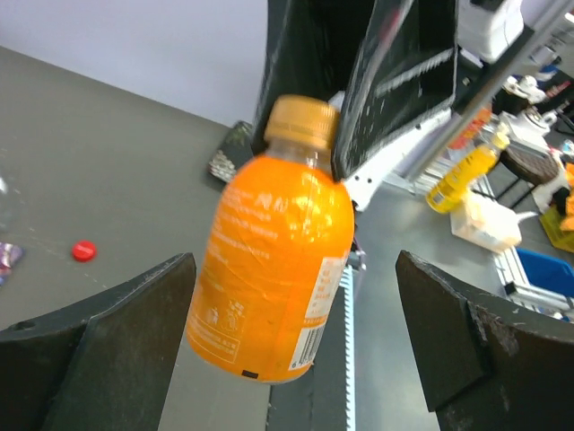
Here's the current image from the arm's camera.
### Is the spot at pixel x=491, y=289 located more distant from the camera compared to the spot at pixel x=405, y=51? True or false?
True.

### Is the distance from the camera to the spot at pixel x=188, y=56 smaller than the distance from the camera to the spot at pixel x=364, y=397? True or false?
False.

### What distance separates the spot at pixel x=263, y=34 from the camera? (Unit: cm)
67.1

